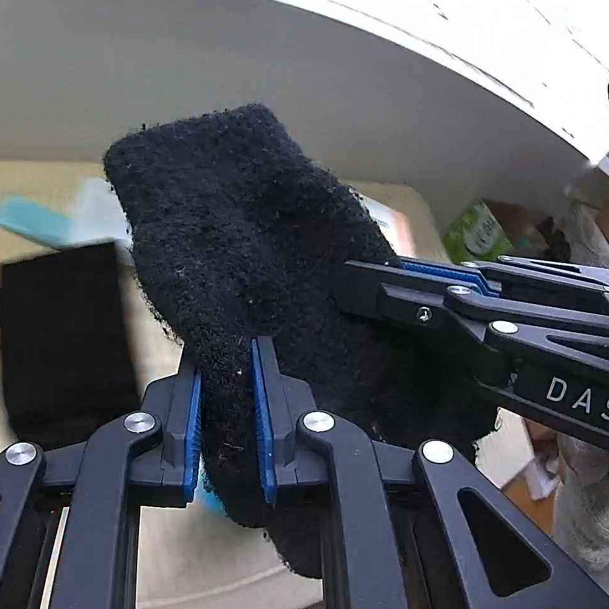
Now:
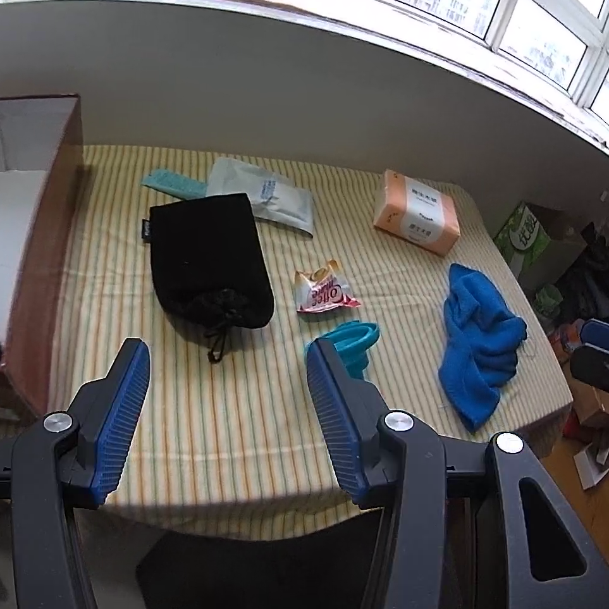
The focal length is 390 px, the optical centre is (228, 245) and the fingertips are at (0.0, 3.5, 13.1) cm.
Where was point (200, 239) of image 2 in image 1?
[51, 324]
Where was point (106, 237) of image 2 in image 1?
out of view
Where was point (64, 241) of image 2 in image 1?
out of view
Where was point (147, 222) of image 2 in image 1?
out of view
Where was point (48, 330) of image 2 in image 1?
out of view
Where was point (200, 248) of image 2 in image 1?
[51, 339]
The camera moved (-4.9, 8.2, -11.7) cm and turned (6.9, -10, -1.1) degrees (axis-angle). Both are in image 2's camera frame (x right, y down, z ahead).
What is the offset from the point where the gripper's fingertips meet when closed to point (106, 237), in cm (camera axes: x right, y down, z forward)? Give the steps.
In image 1: out of view, so can't triangulate
Depth ≈ 36.7 cm
Right of the camera ≈ -11.8 cm
Down from the camera ≈ -0.8 cm
Offset = (right, down, depth) − fingertips = (-11.8, -0.8, 36.7) − (0.0, 3.5, 13.1) = (-11.8, -4.3, 23.6) cm
If I closed now, would that point be between the fingertips? no
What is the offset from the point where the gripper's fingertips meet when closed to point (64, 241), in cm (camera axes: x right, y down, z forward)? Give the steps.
In image 1: out of view, so can't triangulate
Depth ≈ 34.4 cm
Right of the camera ≈ -15.4 cm
Down from the camera ≈ -0.4 cm
Offset = (right, down, depth) − fingertips = (-15.4, -0.4, 34.4) − (0.0, 3.5, 13.1) = (-15.4, -3.9, 21.3) cm
If I closed now, would that point be between the fingertips? no
